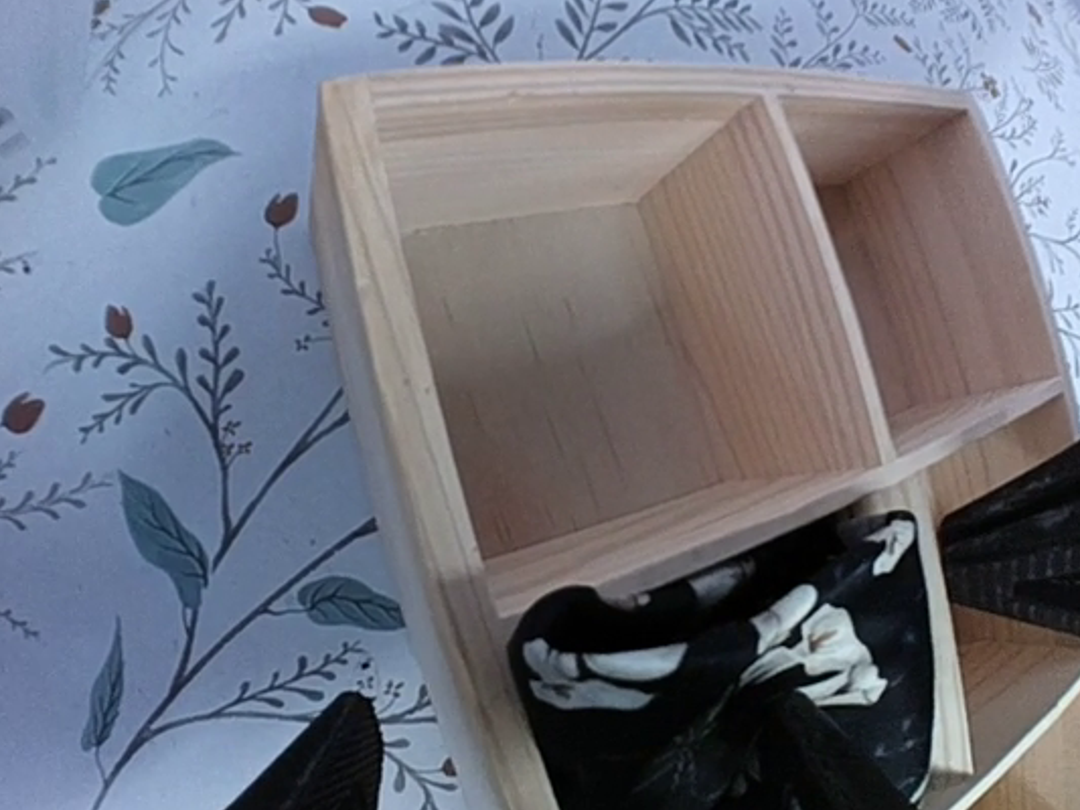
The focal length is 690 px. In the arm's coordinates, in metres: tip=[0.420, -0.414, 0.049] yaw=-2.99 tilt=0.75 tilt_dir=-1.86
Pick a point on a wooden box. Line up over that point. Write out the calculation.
Wooden box: pixel (663, 316)
Spot straight below the gripper: (571, 728)
Error right in the image: about 0.038 m
Error up in the image: about 0.079 m
Image right, in the arm's axes = (cos(yaw), sin(yaw)) = (cos(-2.99), sin(-2.99)) = (-0.989, -0.151)
Image up, in the arm's axes = (-sin(yaw), cos(yaw)) = (0.151, -0.989)
Move = error right * image right + error up * image up = 0.038 * (-0.989, -0.151) + 0.079 * (0.151, -0.989) = (-0.026, -0.084) m
Goal = tip + move = (0.420, -0.414) + (-0.026, -0.084) = (0.394, -0.498) m
Length of the move = sqrt((-0.026)^2 + (-0.084)^2) = 0.088 m
Lined up before the move (within 0.02 m)? 0.088 >= 0.02, so no
